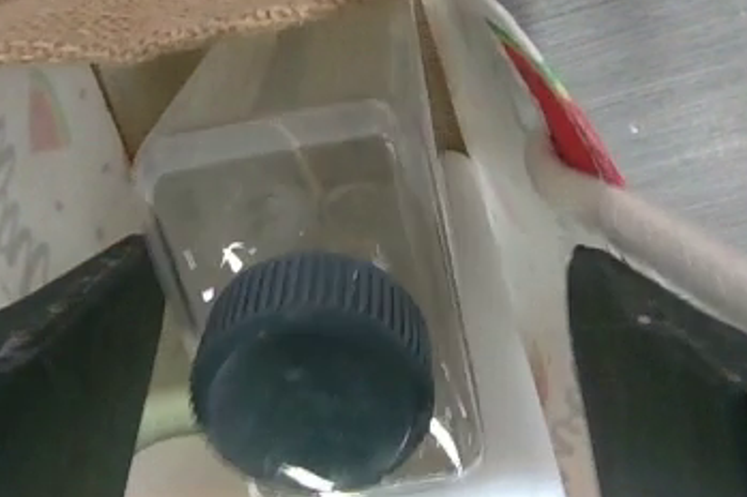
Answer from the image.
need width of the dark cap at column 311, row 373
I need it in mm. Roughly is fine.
34 millimeters
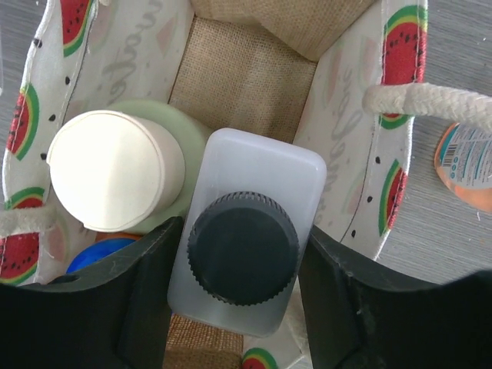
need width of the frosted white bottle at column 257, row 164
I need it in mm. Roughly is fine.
44 millimeters
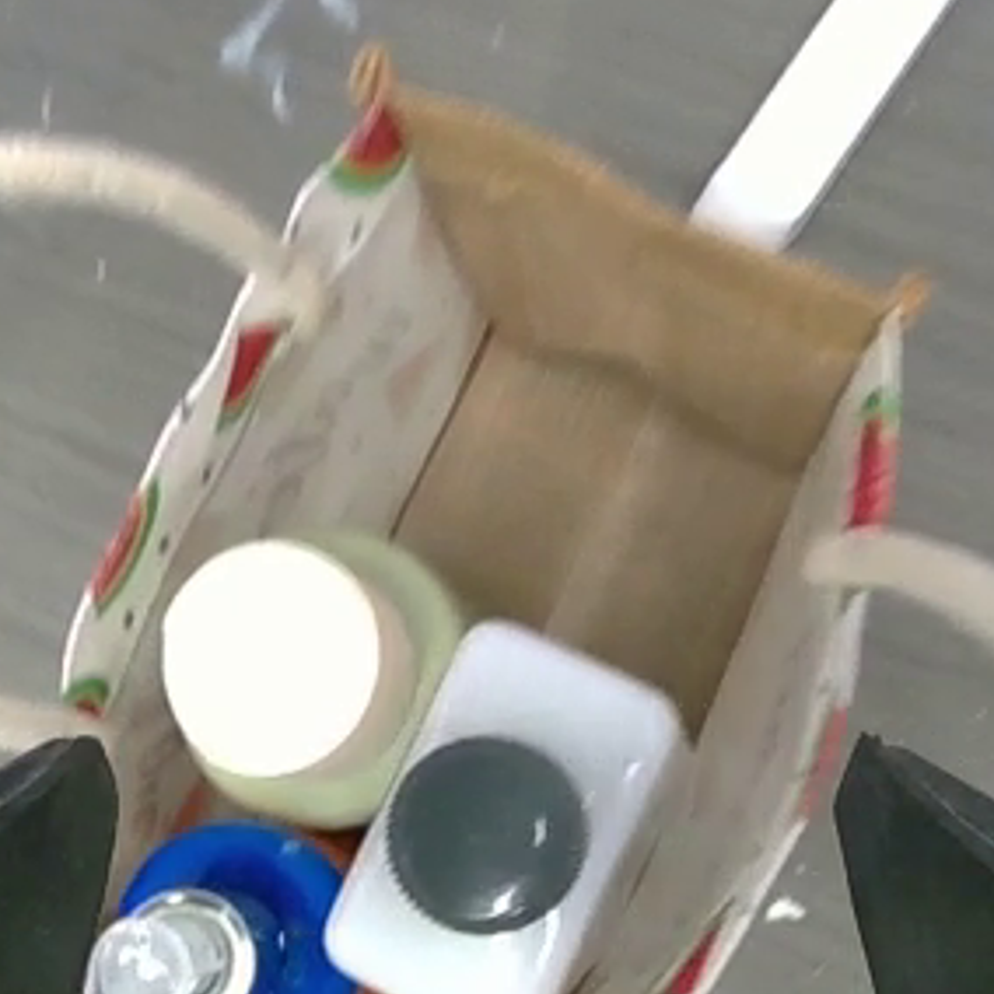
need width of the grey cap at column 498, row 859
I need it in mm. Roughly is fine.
35 millimeters
